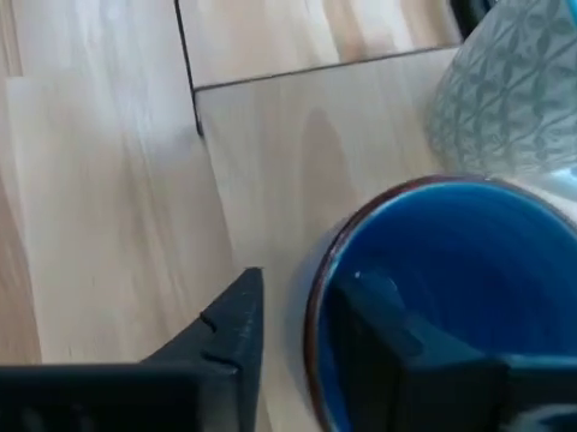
How far into the scene is the blue mug at (458, 299), counting from the camera? 13.8 cm
I want to know how far the spot at pixel (156, 91) is from the camera. 25.1 cm
I'd like to know which is nearer the camera: the spot at pixel (441, 337) or the spot at pixel (557, 138). The spot at pixel (441, 337)
Camera-to-spot at pixel (46, 261) range? 22.1 cm
Which one is closer to the lens, the spot at pixel (161, 216) or the spot at pixel (289, 384), in this image? The spot at pixel (289, 384)
Compute the depth of the spot at pixel (188, 275) in camera coordinates. 23.3 cm
